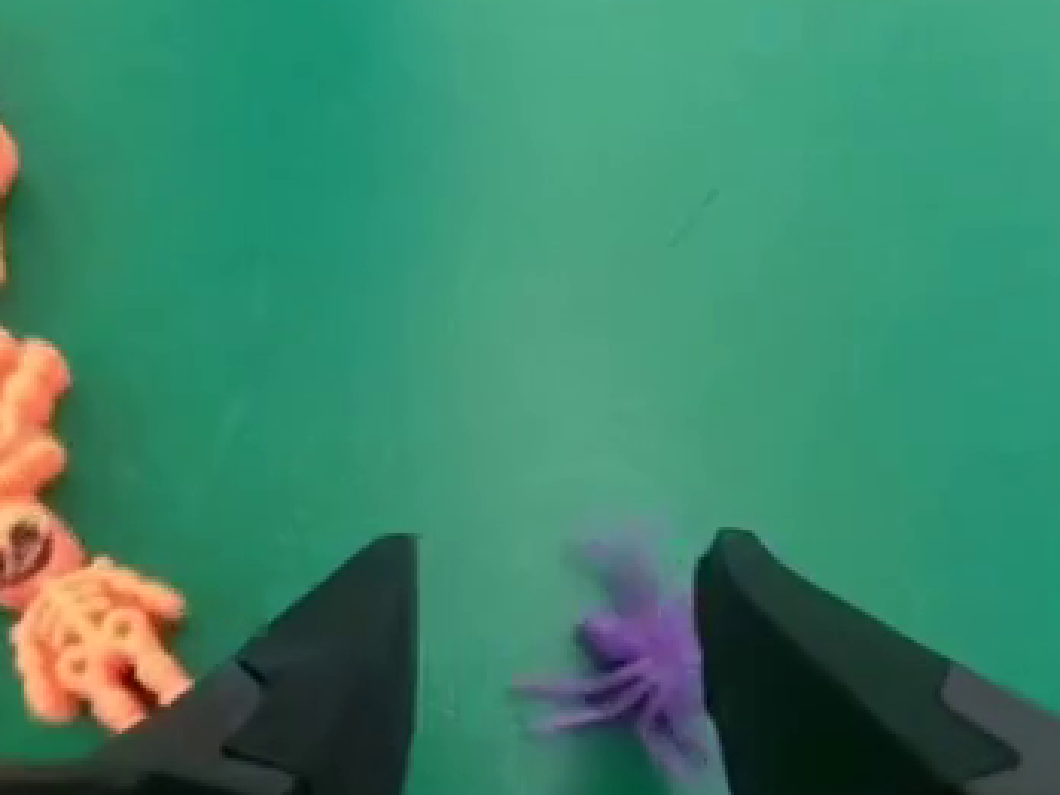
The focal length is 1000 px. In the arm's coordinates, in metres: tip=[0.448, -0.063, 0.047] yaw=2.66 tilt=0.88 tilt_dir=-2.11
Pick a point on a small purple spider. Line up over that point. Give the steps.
Small purple spider: at (628, 656)
Spot straight below the gripper: (529, 641)
Error right in the image ≈ 0.013 m
Error up in the image ≈ -0.002 m
Image right, in the arm's axes = (cos(yaw), sin(yaw)) = (cos(2.66), sin(2.66)) = (-0.886, 0.463)
Image up, in the arm's axes = (-sin(yaw), cos(yaw)) = (-0.463, -0.886)
Move = error right · image right + error up · image up = 0.013 · (-0.886, 0.463) + (-0.002) · (-0.463, -0.886) = (-0.011, 0.008) m
New position = tip + move = (0.448, -0.063) + (-0.011, 0.008) = (0.437, -0.055) m
Distance to move = √((-0.011)² + 0.008²) = 0.014 m
Lined up before the move (within 0.02 m)? 0.014 < 0.02, so yes
